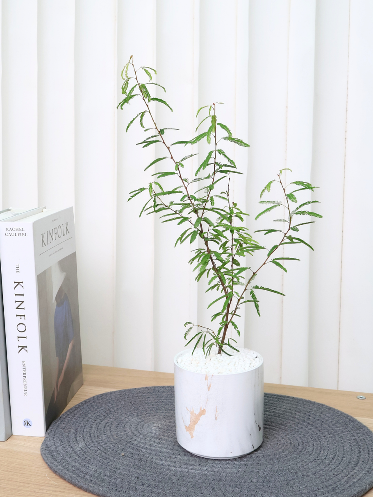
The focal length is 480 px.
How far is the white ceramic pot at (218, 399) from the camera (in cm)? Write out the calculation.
Edges: (189, 350), (189, 451)
Physical size ≈ 12.3 cm
Apparent size = 451 − 350 = 101 px
Depth = focal length × physical size / apparent size = 480 × 12.3 / 101 = 58.5 cm
